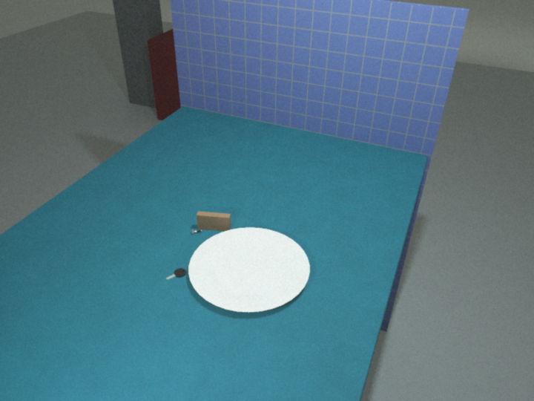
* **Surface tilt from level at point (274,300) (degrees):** 12 degrees
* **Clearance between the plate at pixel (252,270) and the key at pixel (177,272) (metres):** 0.016 m
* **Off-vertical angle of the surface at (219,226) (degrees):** 0 degrees
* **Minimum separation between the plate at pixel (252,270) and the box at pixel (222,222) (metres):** 0.013 m
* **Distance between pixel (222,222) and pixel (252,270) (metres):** 0.163 m
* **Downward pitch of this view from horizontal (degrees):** 35 degrees
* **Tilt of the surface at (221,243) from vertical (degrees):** 77 degrees
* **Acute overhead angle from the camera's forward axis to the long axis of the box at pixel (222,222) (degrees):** 84 degrees
